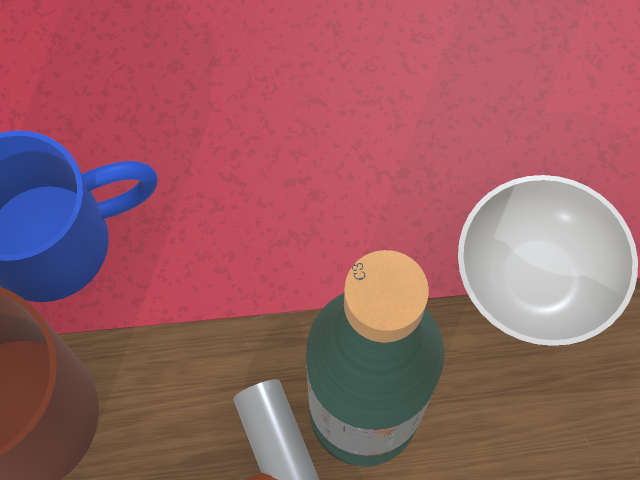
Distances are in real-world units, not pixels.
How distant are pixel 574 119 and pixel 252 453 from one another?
0.27 metres

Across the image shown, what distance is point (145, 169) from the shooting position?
0.61m

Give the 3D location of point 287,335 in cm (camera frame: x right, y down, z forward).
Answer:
(-1.8, 5.4, 63.8)

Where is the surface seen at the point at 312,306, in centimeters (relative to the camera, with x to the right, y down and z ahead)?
(-0.4, 3.8, 64.2)

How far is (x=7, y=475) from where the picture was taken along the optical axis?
1.805 ft

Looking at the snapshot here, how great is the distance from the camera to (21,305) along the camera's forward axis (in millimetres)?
534

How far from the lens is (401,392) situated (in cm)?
46.9

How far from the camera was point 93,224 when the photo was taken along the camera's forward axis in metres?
0.61

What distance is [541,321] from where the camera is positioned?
0.63 meters

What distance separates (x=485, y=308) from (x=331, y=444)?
0.376ft

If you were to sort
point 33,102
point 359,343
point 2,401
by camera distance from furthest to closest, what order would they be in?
point 33,102
point 2,401
point 359,343

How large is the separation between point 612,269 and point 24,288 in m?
0.32

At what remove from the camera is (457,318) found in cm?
64.1

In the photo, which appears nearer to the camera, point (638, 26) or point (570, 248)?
point (570, 248)

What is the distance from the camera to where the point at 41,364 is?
627 mm

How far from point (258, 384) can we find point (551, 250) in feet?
0.61

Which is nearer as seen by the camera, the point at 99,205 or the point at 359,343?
the point at 359,343
